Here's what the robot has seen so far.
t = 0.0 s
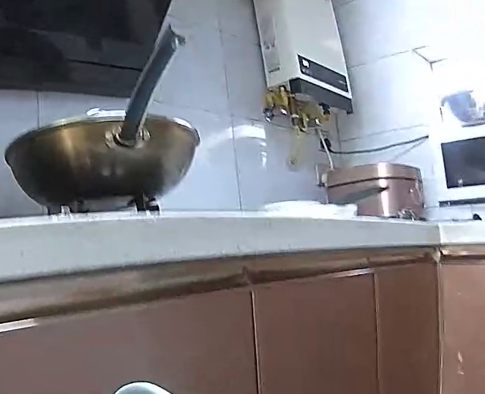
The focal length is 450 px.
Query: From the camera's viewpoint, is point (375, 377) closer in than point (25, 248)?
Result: No.
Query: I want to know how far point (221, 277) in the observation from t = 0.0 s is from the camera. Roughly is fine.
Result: Around 0.47 m.
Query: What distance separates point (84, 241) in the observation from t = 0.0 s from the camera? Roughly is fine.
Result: Looks like 0.36 m.
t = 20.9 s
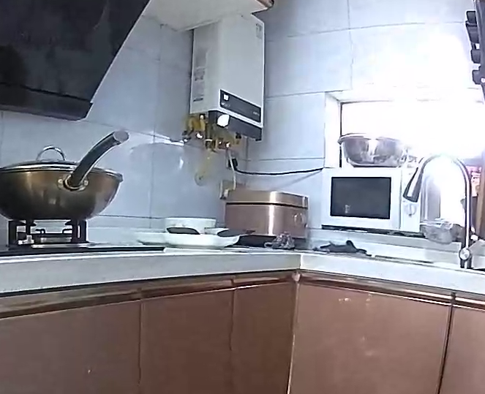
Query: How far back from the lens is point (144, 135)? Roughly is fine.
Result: I'd say 1.57 m.
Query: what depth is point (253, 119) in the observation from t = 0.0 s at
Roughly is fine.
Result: Approximately 1.43 m.
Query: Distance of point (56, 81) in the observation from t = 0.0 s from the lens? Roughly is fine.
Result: Somewhere near 0.94 m.
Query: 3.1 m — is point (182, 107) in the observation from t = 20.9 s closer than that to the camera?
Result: Yes.
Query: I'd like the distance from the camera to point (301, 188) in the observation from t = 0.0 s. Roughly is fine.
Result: Roughly 1.54 m from the viewpoint.
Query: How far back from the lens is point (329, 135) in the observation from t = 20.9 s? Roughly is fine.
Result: About 1.86 m.
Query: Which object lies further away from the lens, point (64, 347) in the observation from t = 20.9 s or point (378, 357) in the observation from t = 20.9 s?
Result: Point (378, 357) in the observation from t = 20.9 s, I'd say.
